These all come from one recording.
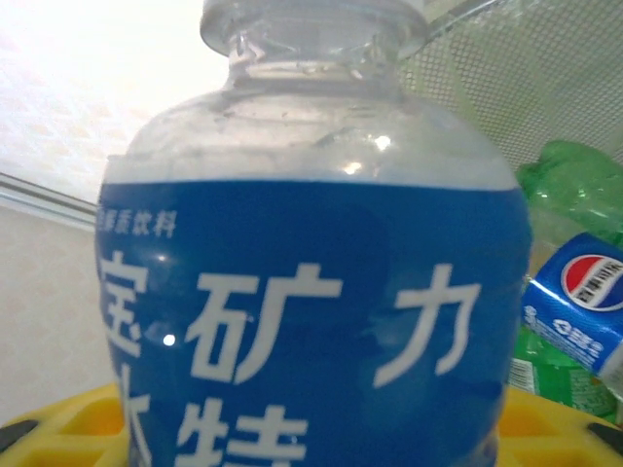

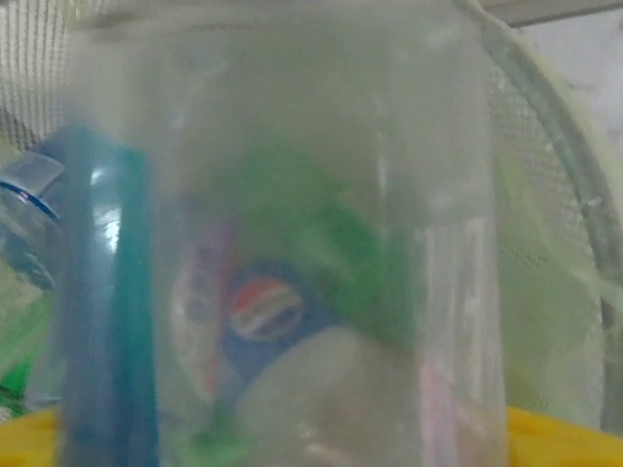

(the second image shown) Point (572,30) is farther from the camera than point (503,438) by 0.393 m.
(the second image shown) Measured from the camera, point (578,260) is 0.133 m away.
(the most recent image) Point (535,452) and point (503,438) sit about 0.005 m from each other.
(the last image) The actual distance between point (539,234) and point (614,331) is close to 0.029 m.
